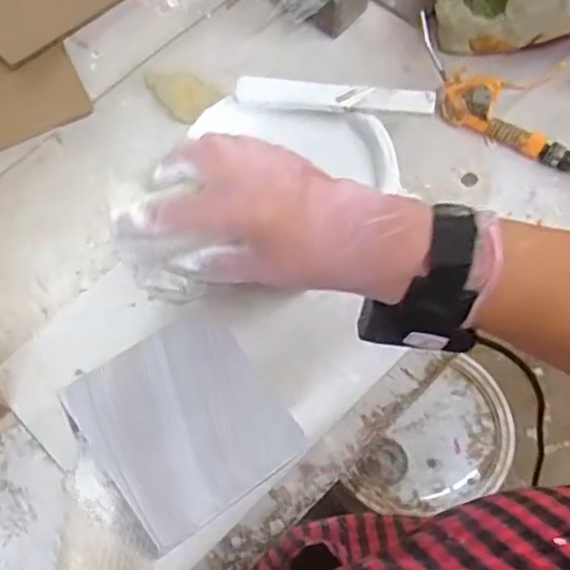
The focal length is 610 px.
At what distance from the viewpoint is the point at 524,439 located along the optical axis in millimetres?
1258

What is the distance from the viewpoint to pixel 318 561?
397 millimetres

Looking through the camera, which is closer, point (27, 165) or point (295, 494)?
point (295, 494)

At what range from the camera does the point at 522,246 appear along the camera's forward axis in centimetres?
34.7

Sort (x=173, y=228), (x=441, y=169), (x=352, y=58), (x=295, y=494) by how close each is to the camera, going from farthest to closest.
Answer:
1. (x=352, y=58)
2. (x=441, y=169)
3. (x=295, y=494)
4. (x=173, y=228)

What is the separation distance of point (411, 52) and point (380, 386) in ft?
1.442

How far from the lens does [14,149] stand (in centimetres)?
76.6

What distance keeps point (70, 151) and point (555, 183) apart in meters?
0.570

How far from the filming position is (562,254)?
34.4 cm

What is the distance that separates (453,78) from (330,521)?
1.761 feet

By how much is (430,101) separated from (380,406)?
31.3cm

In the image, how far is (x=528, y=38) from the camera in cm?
74.6

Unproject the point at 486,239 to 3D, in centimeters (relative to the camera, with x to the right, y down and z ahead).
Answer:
(10.4, -2.2, 33.6)

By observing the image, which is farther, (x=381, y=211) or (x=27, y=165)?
(x=27, y=165)

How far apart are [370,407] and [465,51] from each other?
460 millimetres

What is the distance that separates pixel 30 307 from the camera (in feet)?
2.219

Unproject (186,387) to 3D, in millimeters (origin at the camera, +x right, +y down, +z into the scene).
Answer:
(-59, 61, 357)

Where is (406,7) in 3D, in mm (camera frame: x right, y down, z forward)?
(155, -357, 866)

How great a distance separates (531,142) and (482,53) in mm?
153

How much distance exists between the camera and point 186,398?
35.4 centimetres

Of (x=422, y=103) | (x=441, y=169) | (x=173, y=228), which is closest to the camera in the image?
(x=173, y=228)

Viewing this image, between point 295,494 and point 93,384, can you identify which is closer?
point 93,384

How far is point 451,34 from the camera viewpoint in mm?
797
